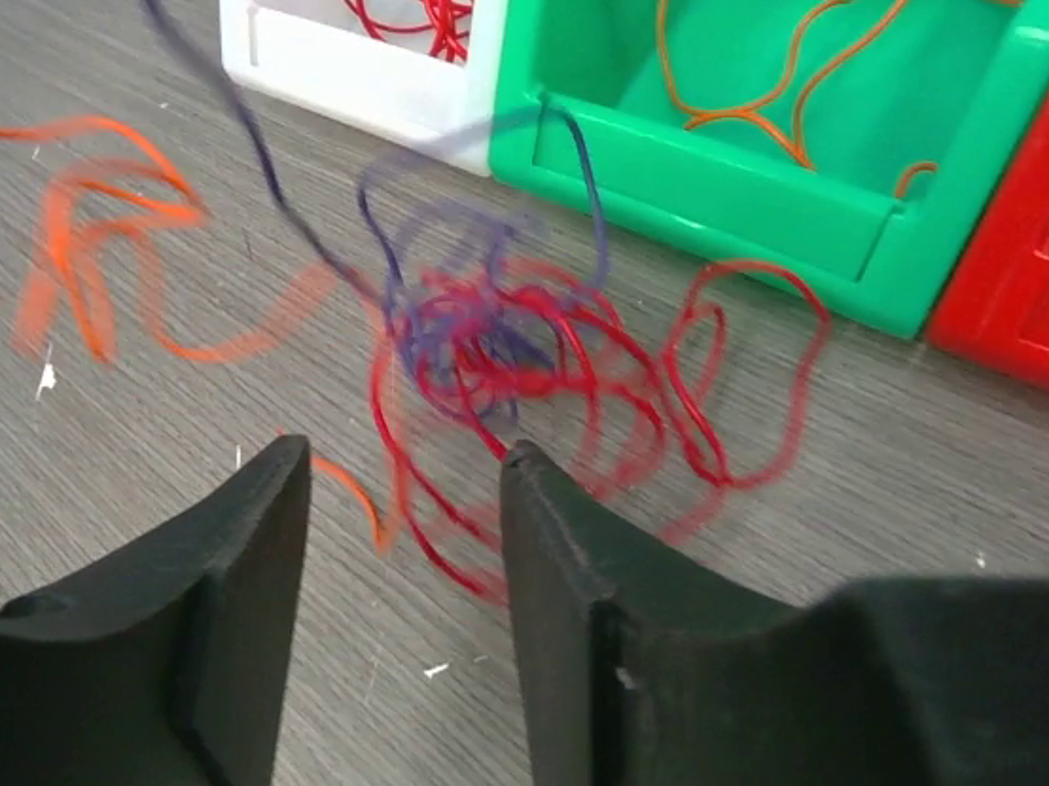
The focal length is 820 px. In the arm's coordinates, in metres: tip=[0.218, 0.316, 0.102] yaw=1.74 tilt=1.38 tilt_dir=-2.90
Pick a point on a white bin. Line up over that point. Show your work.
White bin: pixel (300, 53)
Spot straight below the gripper: (520, 567)
Error right in the picture: about -0.054 m
Error up in the picture: about 0.167 m
Picture right, in the arm's axes = (cos(yaw), sin(yaw)) = (cos(1.74), sin(1.74)) = (-0.168, 0.986)
Picture up, in the arm's axes = (-sin(yaw), cos(yaw)) = (-0.986, -0.168)
Move = error right * picture right + error up * picture up = -0.054 * (-0.168, 0.986) + 0.167 * (-0.986, -0.168) = (-0.156, -0.081) m
Goal = tip + move = (0.218, 0.316) + (-0.156, -0.081) = (0.062, 0.235) m
Length of the move = sqrt((-0.156)^2 + (-0.081)^2) = 0.176 m
Lined up before the move (within 0.02 m)? 0.176 >= 0.02, so no
